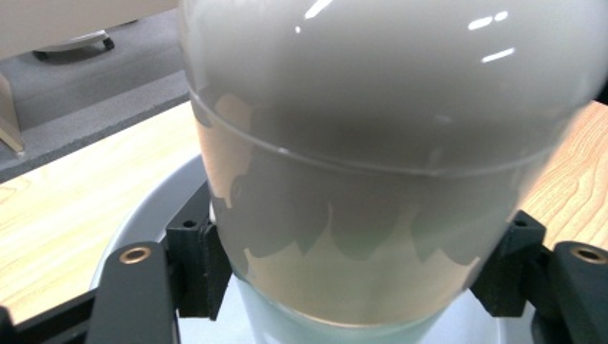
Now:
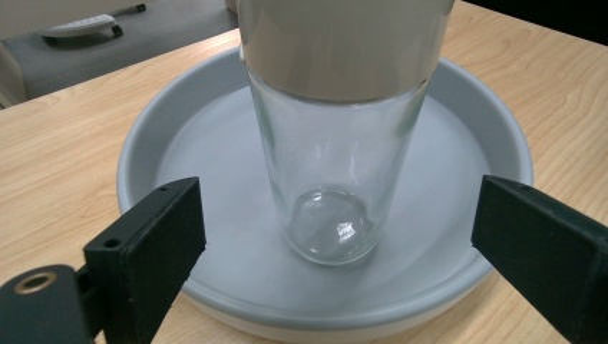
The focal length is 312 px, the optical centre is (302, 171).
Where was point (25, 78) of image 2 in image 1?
[14, 96]
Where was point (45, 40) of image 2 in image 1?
[35, 55]
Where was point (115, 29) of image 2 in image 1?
[106, 42]
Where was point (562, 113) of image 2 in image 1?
[576, 204]
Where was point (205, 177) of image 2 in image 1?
hidden
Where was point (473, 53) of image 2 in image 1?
hidden
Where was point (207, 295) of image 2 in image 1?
out of view
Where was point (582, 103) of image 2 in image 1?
[597, 190]
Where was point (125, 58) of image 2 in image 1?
[117, 72]
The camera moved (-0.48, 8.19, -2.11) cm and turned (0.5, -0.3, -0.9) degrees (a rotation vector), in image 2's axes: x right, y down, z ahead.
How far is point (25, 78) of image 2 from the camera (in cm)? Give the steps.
In image 1: (14, 96)
Lens distortion: small
Without the rotation = (14, 96) rotated by (-0.5, 0.3, 0.9) degrees = (19, 95)
Disparity in y = 95 − 78 = 17 px
Pixels from centre = 95 − 171 = -76 px
Depth = (focal length × move down − pixels from centre × move ahead) ÷ disparity = (312 × 8.19 − (-76) × (-2.11)) ÷ 17 = (2555.28 − 160.36) ÷ 17 = 2394.92 ÷ 17 = 140.9 cm
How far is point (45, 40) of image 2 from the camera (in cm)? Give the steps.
In image 1: (35, 55)
Lens distortion: small
Without the rotation = (35, 55) rotated by (-0.5, 0.3, 0.9) degrees = (40, 54)
Disparity in y = 54 − 40 = 14 px
Pixels from centre = 54 − 171 = -117 px
Depth = (focal length × move down − pixels from centre × move ahead) ÷ disparity = (312 × 8.19 − (-117) × (-2.11)) ÷ 14 = (2555.28 − 246.87) ÷ 14 = 2308.41 ÷ 14 = 164.9 cm
